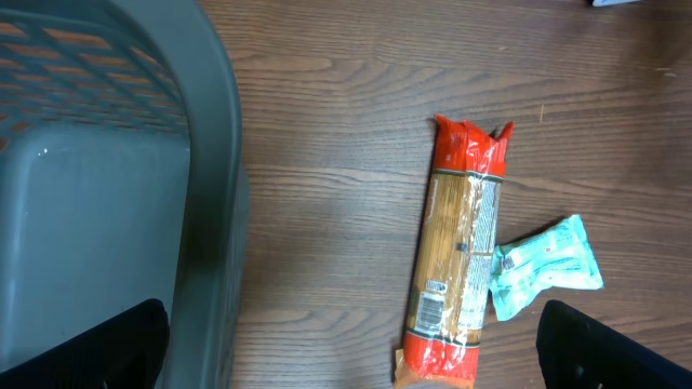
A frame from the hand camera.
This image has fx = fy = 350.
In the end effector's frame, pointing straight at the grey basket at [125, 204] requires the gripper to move down.
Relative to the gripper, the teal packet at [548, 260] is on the right.
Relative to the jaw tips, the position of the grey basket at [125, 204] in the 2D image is higher.
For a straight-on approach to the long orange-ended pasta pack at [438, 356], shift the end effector 9.9 cm to the right and 25.0 cm down.
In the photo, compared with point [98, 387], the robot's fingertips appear higher.
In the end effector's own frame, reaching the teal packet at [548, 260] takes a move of 22.4 cm to the right, 16.4 cm down and 24.6 cm forward.
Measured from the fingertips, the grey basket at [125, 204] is 35.2 cm away.
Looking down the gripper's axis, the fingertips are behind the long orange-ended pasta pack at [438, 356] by 19.2 cm.
